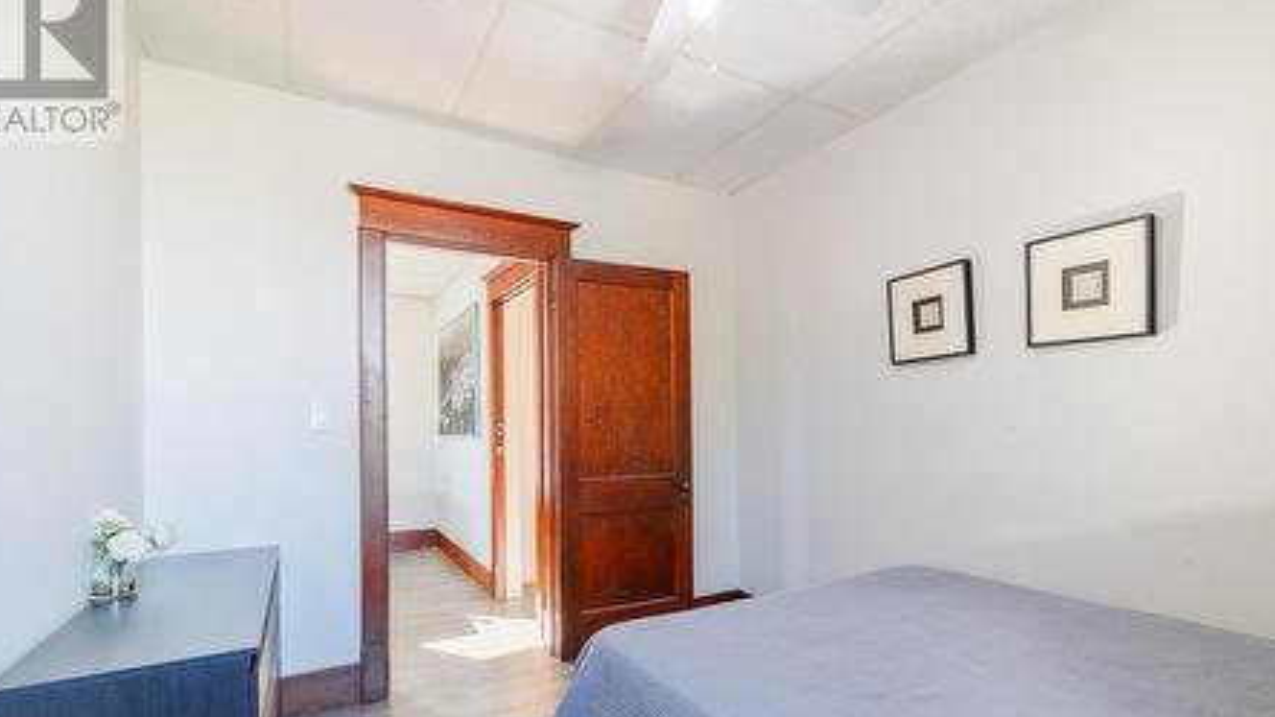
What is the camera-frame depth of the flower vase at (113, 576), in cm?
171.1
